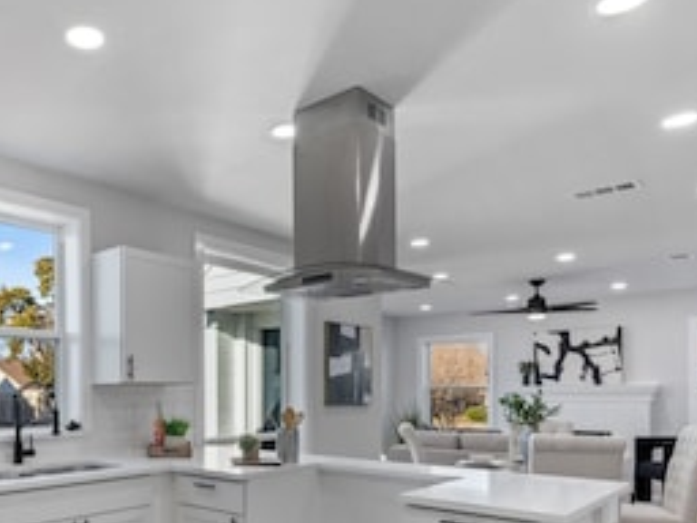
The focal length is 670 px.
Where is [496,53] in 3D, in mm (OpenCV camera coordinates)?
(484, -746, 2897)

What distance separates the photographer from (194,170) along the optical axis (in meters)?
3.87

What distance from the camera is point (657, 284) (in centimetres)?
919

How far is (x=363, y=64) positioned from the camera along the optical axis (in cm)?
286

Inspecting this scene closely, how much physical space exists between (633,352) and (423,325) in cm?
298

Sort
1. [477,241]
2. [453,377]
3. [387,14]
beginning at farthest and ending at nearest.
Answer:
1. [453,377]
2. [477,241]
3. [387,14]

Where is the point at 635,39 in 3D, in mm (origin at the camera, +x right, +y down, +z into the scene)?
(944, -752, 2914)

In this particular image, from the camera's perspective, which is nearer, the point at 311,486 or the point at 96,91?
the point at 96,91

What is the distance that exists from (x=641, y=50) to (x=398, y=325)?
8.94m

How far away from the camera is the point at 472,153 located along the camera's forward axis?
13.1ft

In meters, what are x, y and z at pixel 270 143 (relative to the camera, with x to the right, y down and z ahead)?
(-0.45, -0.59, 3.57)

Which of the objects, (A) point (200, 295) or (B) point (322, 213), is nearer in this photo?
(B) point (322, 213)

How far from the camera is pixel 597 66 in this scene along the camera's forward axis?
3106 millimetres

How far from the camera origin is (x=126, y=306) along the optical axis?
3658mm

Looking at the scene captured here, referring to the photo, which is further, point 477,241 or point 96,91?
point 477,241

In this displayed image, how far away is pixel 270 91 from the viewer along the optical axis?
9.87 ft

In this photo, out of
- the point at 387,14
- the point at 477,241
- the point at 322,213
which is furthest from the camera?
the point at 477,241

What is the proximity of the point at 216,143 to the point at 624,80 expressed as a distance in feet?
5.80

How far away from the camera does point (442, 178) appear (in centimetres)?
438

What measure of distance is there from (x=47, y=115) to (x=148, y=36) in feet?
2.75

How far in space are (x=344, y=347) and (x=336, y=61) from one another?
3.34 metres

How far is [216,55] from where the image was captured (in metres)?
2.66

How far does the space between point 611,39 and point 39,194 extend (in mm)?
2727
